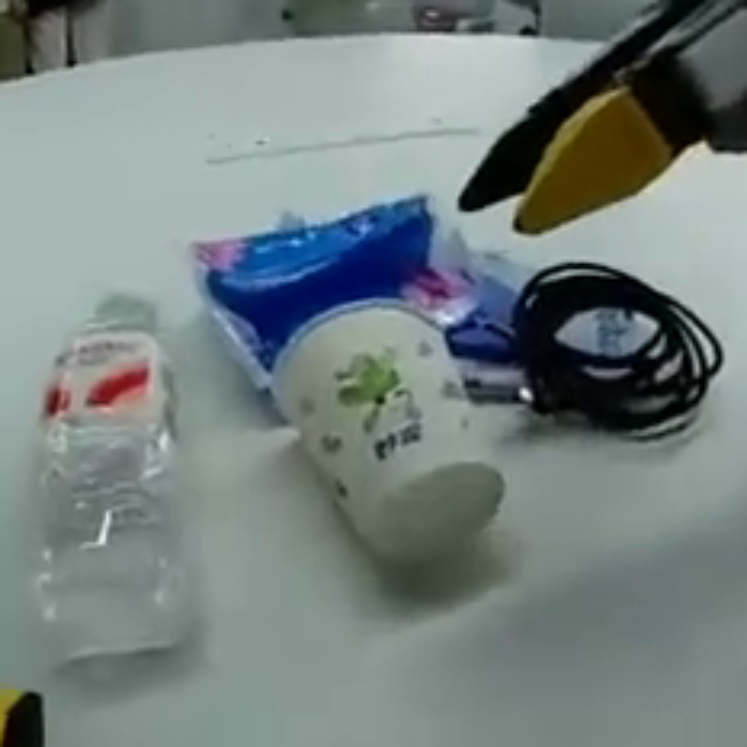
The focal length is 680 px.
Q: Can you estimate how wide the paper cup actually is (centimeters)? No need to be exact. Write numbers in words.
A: Six centimetres
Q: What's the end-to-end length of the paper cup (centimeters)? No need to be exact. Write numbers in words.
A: Ten centimetres
